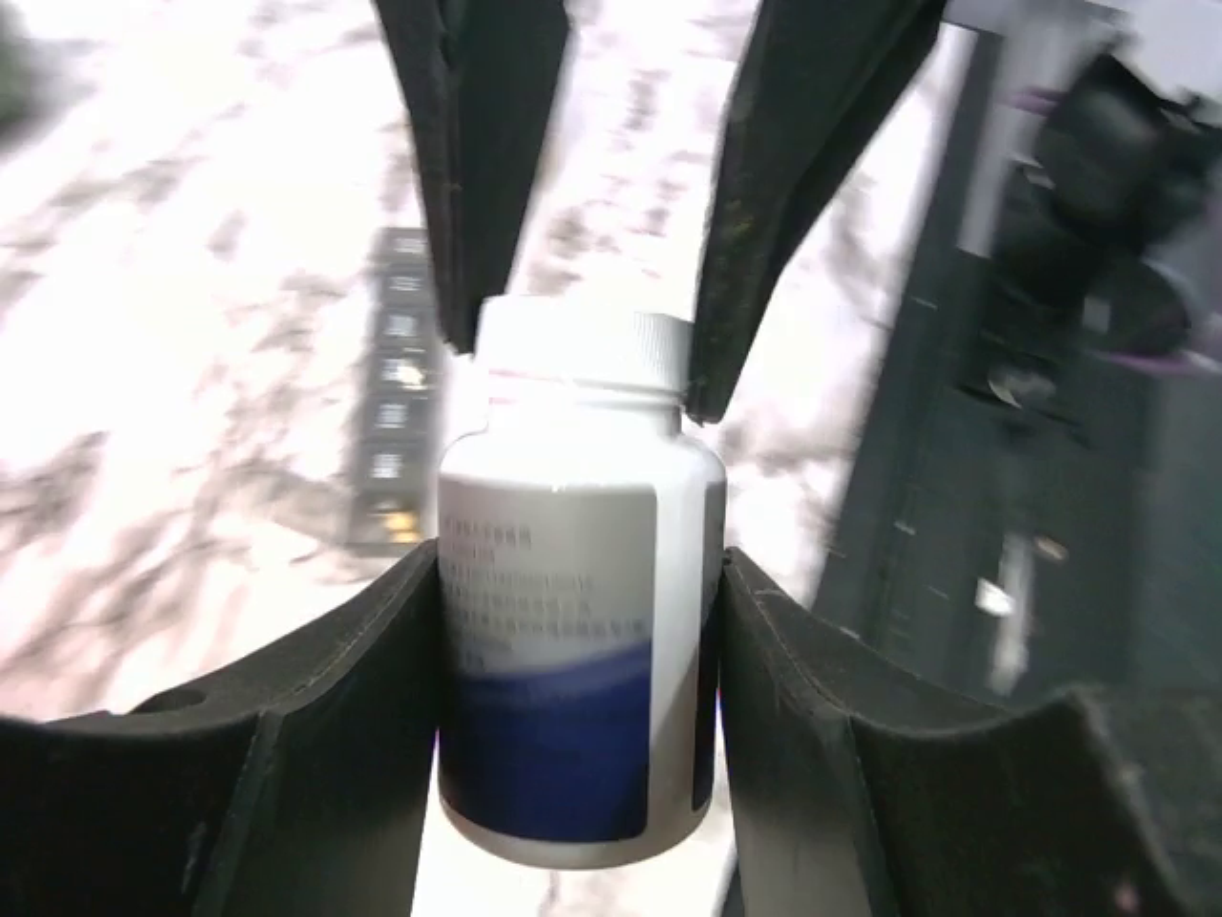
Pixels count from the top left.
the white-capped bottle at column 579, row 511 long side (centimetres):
9
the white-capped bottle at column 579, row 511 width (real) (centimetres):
5
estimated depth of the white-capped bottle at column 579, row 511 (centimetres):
11
